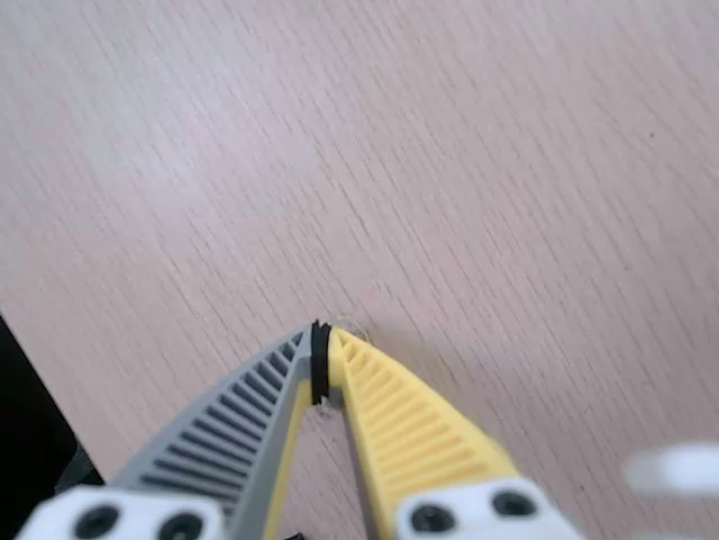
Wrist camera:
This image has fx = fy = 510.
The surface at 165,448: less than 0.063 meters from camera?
no
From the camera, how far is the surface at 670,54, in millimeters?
119 millimeters
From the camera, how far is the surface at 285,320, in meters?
0.139 meters
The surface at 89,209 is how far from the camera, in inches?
5.6 inches
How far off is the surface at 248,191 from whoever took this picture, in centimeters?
13.6 centimeters
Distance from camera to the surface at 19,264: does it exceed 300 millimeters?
no
